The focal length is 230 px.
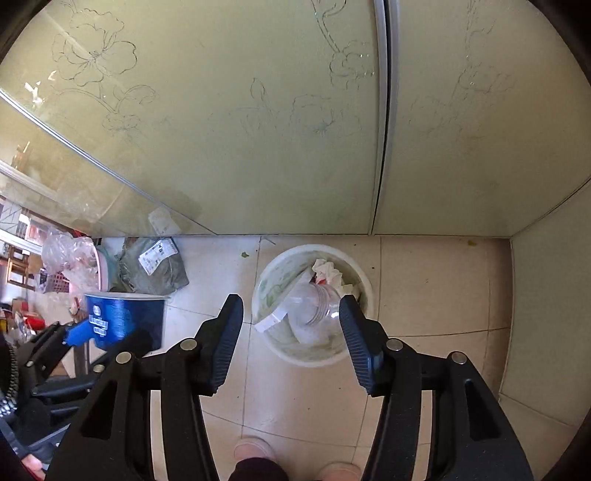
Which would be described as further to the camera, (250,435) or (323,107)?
(250,435)

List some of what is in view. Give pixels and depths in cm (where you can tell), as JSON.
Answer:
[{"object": "clear plastic bottle", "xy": [318, 303]}, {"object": "white bin", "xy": [366, 292], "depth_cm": 29.8}]

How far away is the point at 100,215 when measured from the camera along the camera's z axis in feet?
1.298

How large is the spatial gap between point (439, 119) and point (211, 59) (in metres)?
0.148

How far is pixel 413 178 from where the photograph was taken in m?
0.190

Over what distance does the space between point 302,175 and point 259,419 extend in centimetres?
52.7

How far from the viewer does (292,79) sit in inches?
4.23

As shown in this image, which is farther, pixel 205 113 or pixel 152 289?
pixel 152 289

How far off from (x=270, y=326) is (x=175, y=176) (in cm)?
25.2

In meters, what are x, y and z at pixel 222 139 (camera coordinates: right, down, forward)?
(-0.055, -0.087, 0.169)

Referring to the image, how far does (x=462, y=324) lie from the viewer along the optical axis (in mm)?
341

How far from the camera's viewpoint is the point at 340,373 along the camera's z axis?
0.406 metres

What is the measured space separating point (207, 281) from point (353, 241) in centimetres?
36.9

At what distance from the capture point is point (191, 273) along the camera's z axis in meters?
0.569

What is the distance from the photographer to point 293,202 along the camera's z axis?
28.1 cm

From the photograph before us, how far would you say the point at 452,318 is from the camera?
35.2 centimetres

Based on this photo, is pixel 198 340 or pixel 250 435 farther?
pixel 250 435

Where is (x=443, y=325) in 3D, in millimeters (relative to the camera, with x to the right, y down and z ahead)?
(309, 160, 356)
